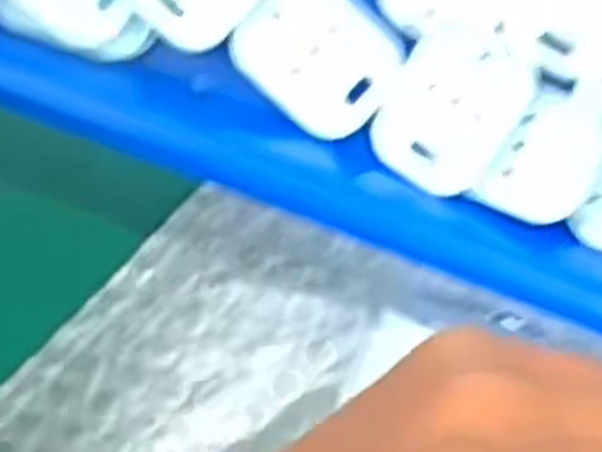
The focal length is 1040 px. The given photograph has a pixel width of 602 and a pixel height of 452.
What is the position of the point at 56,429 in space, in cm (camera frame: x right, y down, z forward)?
(-6.4, 5.3, 27.4)

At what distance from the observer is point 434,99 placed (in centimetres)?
25.1

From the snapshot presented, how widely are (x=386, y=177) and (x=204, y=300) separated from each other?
0.057 m

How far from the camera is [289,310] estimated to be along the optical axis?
27.0 cm

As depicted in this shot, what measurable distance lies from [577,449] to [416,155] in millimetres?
111

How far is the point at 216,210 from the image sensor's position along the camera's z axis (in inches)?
10.38

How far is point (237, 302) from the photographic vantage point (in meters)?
0.269

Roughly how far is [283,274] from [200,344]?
2.9 centimetres

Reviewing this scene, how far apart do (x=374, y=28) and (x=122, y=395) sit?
0.376 ft

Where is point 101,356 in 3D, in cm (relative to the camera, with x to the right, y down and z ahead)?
(-5.2, 3.4, 27.0)

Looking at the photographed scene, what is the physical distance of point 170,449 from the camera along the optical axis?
27.2 cm

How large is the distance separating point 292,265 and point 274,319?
1.5cm

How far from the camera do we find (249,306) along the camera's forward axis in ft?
0.883

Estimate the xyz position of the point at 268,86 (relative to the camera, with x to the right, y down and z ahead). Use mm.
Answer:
(-8, -34, 254)

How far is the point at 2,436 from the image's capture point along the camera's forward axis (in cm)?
27.1

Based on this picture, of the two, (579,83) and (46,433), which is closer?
(579,83)

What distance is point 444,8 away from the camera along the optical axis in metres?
0.253

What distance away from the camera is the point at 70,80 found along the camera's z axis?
249 mm

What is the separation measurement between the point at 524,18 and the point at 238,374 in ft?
0.376
